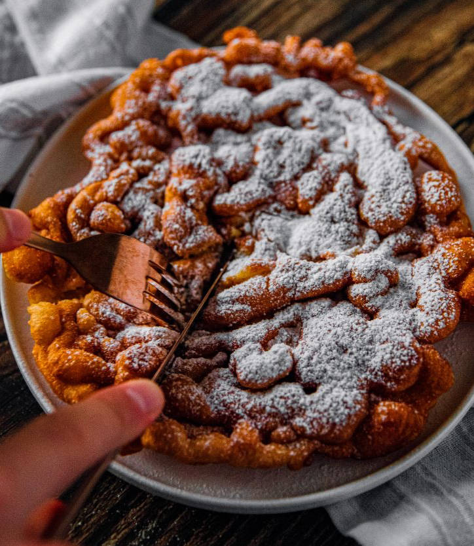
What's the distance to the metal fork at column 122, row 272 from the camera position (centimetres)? 43.9 cm
